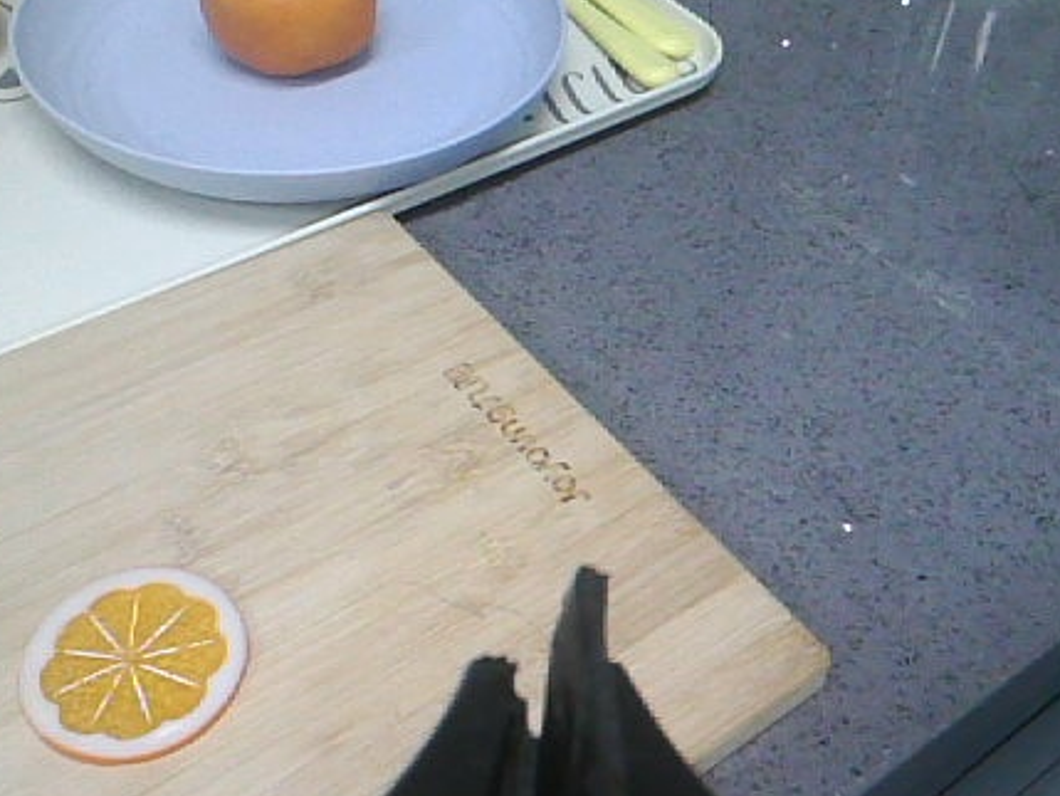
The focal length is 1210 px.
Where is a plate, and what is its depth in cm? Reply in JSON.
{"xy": [119, 58], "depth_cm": 53.1}
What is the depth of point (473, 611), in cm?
34.1
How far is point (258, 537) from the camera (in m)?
0.35
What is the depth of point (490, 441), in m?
0.38
